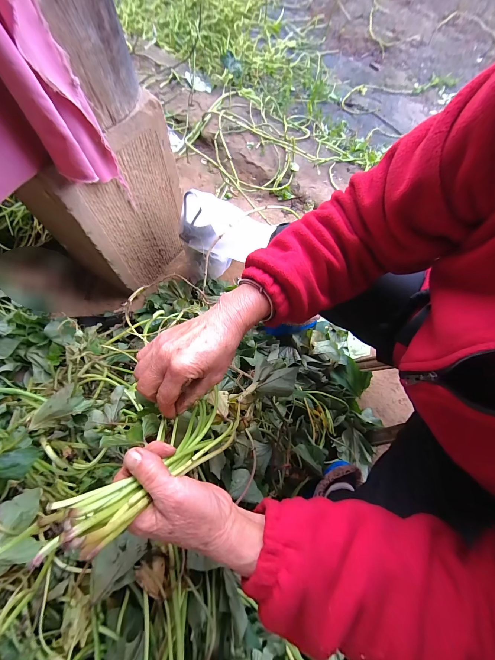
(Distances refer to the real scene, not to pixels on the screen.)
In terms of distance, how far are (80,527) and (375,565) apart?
0.210m

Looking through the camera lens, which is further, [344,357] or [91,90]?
[344,357]

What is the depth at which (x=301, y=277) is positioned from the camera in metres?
0.263

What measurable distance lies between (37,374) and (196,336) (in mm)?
615

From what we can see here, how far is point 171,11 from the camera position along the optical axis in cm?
160.3

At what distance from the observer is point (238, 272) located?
2.680 ft

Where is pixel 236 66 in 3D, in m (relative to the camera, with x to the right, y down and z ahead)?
(-0.043, -1.022, 1.022)

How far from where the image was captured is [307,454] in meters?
0.570

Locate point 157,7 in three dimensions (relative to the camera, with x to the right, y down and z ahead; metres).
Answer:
(-0.557, -1.986, 1.620)

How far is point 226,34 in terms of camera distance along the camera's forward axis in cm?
156.1

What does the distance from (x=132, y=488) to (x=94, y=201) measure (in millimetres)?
485

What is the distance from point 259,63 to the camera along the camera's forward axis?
1.502 meters

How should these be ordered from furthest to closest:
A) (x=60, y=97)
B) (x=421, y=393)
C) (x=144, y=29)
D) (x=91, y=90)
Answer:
(x=144, y=29)
(x=91, y=90)
(x=60, y=97)
(x=421, y=393)

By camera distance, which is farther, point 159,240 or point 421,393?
point 159,240

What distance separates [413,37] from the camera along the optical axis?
175.0cm

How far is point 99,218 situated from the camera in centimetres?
50.3

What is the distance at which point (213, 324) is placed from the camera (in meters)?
0.257

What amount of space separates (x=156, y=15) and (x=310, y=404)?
8.034ft

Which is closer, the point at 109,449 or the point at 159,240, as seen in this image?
the point at 109,449

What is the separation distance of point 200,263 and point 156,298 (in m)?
0.172

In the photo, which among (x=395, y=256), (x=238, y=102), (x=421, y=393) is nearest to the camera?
(x=421, y=393)

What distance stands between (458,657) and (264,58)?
2.329m

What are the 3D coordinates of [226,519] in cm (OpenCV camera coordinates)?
(-1.7, 15.2, 21.1)
